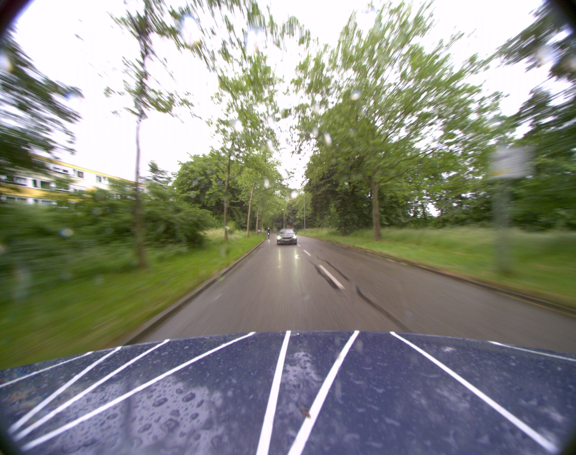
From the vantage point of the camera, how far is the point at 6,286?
4.76m

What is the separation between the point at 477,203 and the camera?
25.9 m

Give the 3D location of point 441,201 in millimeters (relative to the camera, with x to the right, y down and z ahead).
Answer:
(23651, -4426, 31413)

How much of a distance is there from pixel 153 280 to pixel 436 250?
501 inches

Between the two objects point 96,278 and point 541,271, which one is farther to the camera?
point 541,271

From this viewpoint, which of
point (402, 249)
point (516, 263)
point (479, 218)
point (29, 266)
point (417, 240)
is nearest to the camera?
point (29, 266)

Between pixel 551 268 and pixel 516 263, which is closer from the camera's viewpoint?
pixel 551 268

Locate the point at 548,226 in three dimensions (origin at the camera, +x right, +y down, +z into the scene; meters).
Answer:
(25.72, -0.33, 20.05)

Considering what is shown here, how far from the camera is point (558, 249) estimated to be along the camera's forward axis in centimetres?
685

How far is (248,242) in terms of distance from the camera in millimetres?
20342

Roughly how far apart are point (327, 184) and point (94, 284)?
22.9 m

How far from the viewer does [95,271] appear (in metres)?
5.61

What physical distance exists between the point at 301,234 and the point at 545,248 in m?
36.4

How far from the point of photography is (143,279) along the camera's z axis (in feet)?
20.1

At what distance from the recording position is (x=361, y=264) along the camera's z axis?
9.21 meters

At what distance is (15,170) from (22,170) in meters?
0.11

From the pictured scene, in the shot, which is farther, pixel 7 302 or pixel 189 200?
pixel 189 200

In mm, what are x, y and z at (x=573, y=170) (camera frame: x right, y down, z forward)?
(25923, -5420, 18475)

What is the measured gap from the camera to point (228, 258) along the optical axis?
969 cm

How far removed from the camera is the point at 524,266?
6.67m

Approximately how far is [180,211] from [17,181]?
7.08 metres

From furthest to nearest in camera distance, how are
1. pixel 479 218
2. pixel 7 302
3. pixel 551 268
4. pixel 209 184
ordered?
1. pixel 209 184
2. pixel 479 218
3. pixel 551 268
4. pixel 7 302

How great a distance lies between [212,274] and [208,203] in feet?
131
